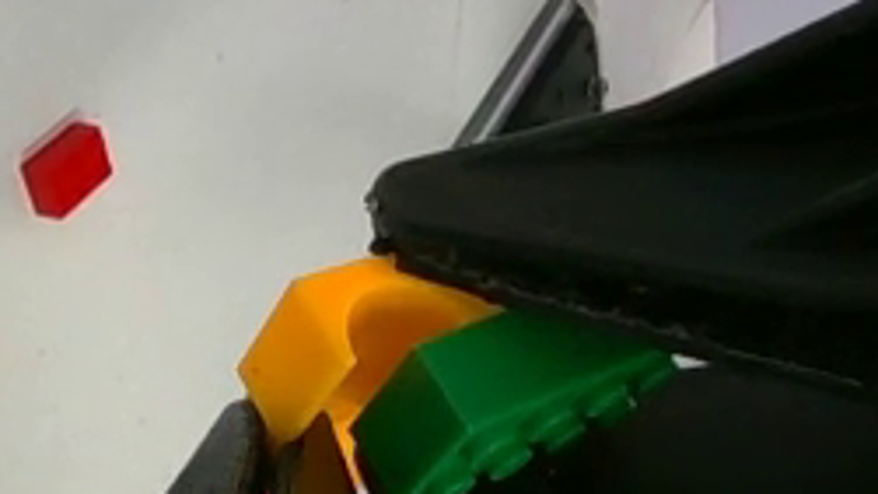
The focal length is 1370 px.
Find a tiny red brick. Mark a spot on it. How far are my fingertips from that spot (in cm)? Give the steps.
Where the fingertips would meet: at (273, 431), depth ≈ 14.9 cm
Tiny red brick: at (64, 166), depth ≈ 36.5 cm
Forward = object depth − fingertip depth = 36.5 − 14.9 = 21.6 cm
Right of the fingertips ≈ -6.4 cm
Down from the fingertips ≈ -4.5 cm
Straight-line distance = √(forward² + right² + down²) = √(21.6² + (-6.4)² + (-4.5)²) = 23.0 cm
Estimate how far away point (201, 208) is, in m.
0.44
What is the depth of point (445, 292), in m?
0.13
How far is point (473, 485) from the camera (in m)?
0.14
